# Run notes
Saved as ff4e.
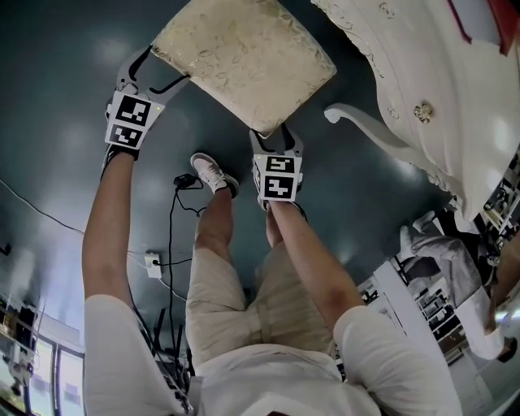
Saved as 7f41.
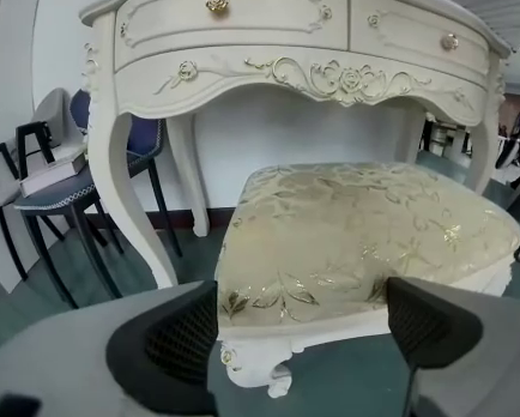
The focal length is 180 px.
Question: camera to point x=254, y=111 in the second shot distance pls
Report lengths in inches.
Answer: Looks like 25.1 in.

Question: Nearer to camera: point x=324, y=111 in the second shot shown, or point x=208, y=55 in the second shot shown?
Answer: Point x=208, y=55 in the second shot shown is closer.

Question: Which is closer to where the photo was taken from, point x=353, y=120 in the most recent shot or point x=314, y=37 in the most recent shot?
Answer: Point x=314, y=37 in the most recent shot is closer to the camera.

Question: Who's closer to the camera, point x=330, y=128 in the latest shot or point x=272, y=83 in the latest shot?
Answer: Point x=272, y=83 in the latest shot, I think.

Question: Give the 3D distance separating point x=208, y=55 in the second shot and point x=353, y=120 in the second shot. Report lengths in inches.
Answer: approx 24.3 in

